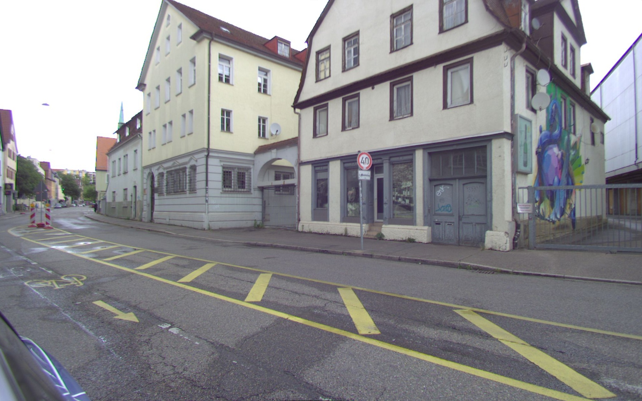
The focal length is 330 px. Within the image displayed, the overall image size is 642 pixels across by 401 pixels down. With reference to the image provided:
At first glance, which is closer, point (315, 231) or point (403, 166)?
point (403, 166)

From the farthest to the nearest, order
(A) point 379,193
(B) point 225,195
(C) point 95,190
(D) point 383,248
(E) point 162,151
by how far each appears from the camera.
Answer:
(C) point 95,190, (B) point 225,195, (E) point 162,151, (A) point 379,193, (D) point 383,248

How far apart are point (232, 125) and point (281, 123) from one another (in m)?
5.74

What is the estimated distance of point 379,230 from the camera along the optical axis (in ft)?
41.6

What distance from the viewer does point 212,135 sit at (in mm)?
20278

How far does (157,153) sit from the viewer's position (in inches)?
745

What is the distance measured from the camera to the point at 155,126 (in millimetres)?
18965

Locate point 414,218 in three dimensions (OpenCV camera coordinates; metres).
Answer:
(3.57, 0.67, 12.09)

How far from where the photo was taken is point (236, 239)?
40.8 ft

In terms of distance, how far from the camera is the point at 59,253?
876cm

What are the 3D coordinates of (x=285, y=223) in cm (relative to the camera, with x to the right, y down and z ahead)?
(-147, 111, 1615)

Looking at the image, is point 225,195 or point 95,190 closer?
point 225,195

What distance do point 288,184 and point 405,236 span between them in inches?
258

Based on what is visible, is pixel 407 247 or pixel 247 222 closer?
pixel 407 247

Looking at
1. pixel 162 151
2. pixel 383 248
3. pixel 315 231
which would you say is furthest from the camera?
pixel 162 151

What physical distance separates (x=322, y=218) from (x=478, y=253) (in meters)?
6.91

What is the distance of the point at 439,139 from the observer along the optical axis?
1133cm

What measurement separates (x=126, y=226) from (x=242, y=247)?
1029cm

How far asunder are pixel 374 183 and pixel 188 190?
11.5 meters

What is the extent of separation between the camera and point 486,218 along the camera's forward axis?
36.2 feet

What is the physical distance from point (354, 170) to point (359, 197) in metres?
1.13

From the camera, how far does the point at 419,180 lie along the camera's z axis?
39.4 ft

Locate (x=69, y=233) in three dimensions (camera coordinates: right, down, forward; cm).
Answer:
(-1032, 140, 1394)
